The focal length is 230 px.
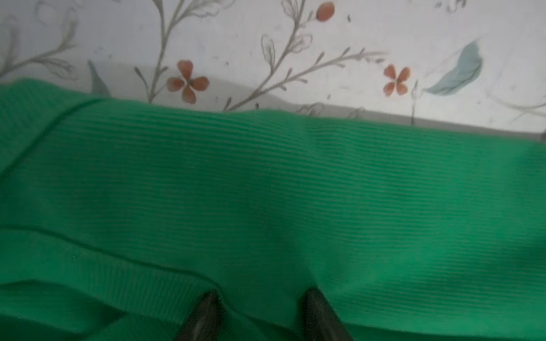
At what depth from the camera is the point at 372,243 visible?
0.296 feet

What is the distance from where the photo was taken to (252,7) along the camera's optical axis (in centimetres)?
8.4

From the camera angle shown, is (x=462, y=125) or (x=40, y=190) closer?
(x=40, y=190)

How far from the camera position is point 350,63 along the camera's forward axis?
92 millimetres

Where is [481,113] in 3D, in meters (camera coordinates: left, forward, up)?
(-0.090, 0.103, 0.023)

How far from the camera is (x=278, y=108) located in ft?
0.299

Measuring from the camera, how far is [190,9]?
8.1 centimetres

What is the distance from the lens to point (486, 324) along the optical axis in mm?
101

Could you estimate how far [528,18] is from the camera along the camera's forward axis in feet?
0.328

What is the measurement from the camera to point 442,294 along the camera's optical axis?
0.322 ft

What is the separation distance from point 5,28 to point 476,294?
0.200m

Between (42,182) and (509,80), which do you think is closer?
(42,182)

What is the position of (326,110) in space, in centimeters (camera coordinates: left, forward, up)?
(-2.1, 9.4, 2.2)

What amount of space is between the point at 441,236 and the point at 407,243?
0.053 feet

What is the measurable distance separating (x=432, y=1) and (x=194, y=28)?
9.2cm

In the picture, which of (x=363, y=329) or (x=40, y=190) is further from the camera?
(x=363, y=329)

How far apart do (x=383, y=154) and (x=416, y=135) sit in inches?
0.64

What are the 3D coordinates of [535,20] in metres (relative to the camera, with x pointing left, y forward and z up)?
(-0.108, 0.101, 0.058)

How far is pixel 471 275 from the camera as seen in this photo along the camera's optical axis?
0.328 ft

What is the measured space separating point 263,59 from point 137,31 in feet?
0.149

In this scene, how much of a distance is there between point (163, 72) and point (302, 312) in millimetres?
99
